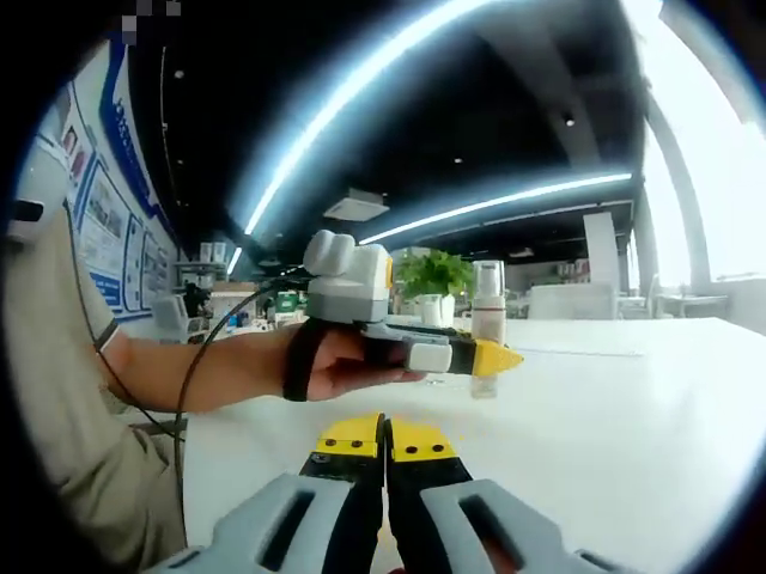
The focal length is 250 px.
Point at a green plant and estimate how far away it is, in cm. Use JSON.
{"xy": [435, 274], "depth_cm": 95.5}
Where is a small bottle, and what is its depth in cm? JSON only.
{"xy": [487, 316], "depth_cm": 20.2}
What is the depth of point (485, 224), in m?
4.518
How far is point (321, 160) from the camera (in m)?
2.876
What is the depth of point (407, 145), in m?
2.617
